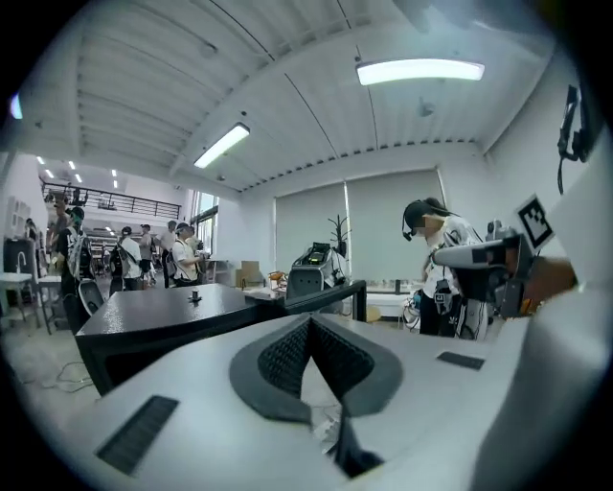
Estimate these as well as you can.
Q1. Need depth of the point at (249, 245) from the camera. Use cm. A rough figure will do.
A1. Roughly 342cm.

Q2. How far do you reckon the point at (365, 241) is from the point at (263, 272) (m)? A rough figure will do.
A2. Roughly 2.28m.

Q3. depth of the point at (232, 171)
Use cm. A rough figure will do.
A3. Roughly 260cm.

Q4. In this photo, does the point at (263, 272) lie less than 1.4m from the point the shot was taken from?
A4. No.

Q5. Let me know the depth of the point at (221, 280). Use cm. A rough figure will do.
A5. Roughly 360cm.

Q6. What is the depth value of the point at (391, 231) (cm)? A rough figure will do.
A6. Roughly 223cm.

